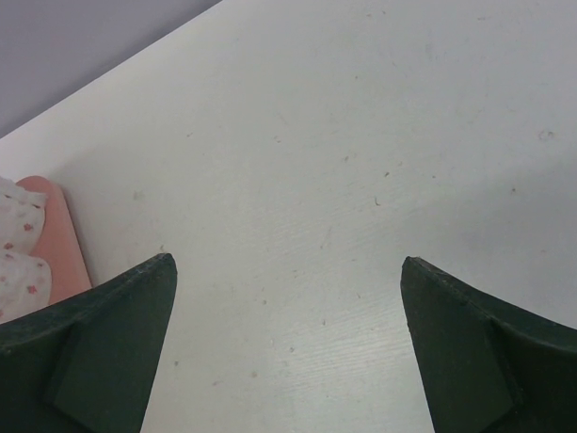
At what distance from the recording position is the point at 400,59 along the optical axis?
0.413 m

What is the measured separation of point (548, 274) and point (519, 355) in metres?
0.265

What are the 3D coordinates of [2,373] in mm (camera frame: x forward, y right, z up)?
(61, -43, -23)

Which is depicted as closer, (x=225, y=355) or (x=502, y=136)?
(x=502, y=136)

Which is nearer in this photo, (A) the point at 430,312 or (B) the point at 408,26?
(A) the point at 430,312

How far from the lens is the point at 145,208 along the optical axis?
51.4 centimetres

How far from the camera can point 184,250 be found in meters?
0.461

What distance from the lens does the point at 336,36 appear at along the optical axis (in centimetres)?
46.3

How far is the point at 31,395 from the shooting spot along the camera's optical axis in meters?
0.068

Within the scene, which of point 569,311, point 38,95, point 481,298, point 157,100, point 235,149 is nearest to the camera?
point 481,298

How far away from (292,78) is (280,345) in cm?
29.6

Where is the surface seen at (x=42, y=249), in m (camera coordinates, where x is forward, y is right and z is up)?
(0.527, -0.316, -0.043)

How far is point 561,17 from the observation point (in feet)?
1.146

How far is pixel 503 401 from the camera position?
78mm

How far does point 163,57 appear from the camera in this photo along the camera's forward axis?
60.2 centimetres

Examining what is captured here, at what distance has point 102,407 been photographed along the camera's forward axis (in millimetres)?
93

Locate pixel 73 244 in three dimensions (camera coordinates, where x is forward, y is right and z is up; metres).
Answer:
(0.522, -0.273, -0.035)

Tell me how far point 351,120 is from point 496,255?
0.626 feet

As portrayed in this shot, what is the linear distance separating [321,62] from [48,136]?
0.489 meters

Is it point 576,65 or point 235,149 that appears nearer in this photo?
point 576,65

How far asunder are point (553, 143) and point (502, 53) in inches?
4.04

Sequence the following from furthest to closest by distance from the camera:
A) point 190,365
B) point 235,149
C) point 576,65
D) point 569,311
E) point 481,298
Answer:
point 235,149 → point 190,365 → point 576,65 → point 569,311 → point 481,298

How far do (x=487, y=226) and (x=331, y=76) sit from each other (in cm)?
23.2
